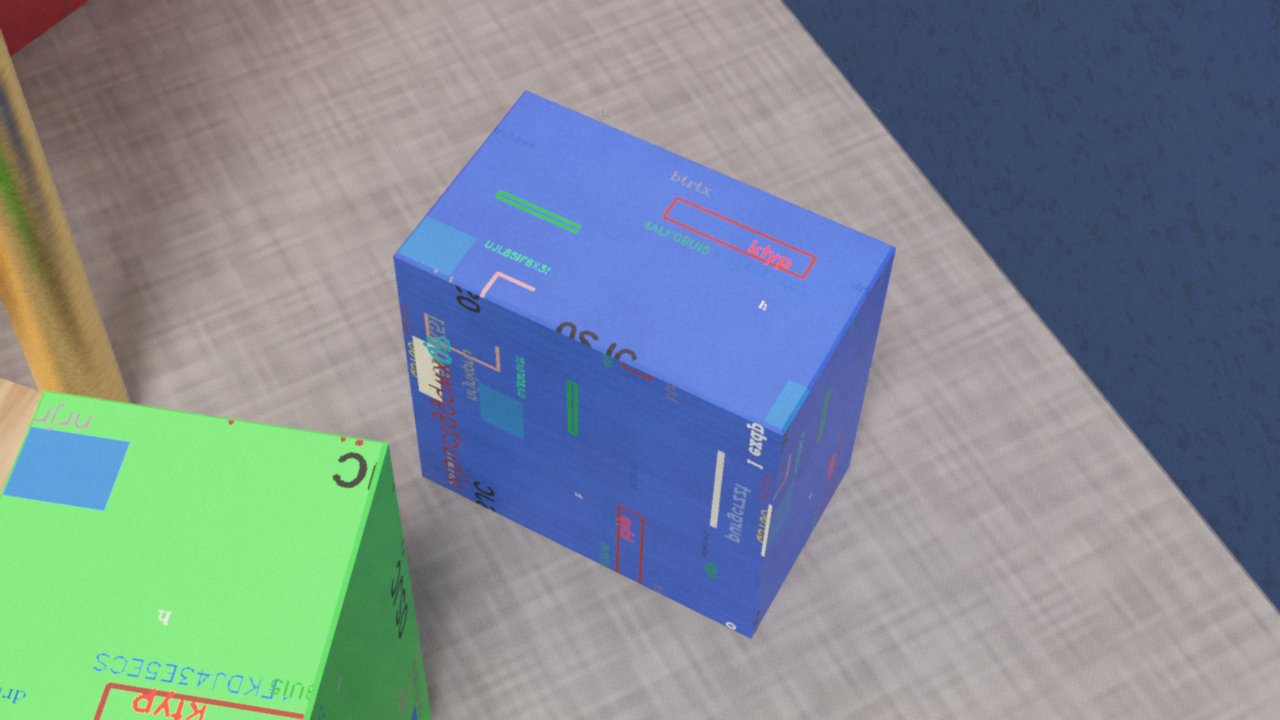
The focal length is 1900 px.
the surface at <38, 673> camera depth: 308mm
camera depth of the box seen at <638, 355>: 386mm
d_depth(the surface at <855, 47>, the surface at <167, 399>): 297mm
